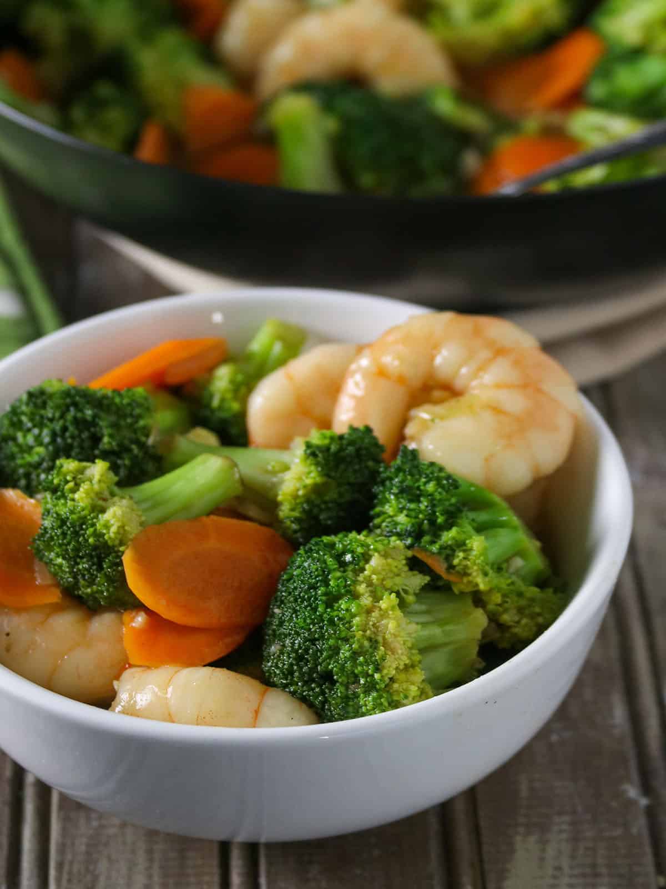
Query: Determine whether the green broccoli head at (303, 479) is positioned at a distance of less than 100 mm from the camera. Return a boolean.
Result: False
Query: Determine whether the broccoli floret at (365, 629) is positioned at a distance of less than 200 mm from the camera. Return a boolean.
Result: False
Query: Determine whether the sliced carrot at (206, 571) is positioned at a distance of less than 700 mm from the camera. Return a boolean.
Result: True
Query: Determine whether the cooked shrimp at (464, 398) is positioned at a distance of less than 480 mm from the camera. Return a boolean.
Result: True
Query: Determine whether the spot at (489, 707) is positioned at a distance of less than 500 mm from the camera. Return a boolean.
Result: True
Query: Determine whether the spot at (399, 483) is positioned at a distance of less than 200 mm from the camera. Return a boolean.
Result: False
